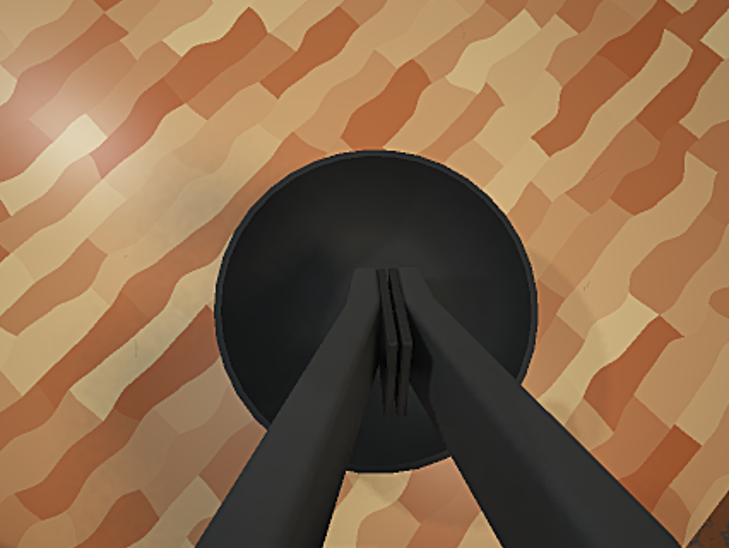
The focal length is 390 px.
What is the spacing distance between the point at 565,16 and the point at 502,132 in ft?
0.284

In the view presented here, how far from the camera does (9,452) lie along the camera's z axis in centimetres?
19.1

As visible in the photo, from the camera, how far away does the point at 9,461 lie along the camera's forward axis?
0.625ft

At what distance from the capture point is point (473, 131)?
22.7 cm

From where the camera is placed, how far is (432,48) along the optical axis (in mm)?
235

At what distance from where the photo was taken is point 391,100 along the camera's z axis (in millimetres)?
229

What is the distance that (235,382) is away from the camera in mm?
161

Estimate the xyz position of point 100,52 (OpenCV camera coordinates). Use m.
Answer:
(-0.155, -0.130, 0.229)

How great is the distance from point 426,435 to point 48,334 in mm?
200

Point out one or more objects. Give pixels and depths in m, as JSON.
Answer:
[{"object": "bowl", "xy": [317, 259], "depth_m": 0.207}]

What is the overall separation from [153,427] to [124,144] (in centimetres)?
15.6

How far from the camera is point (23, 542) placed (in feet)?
0.606

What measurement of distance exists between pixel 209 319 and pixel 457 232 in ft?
0.449

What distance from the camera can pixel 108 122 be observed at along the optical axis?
22.2 cm

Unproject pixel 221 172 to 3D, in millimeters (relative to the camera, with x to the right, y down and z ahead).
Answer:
(-80, -57, 219)
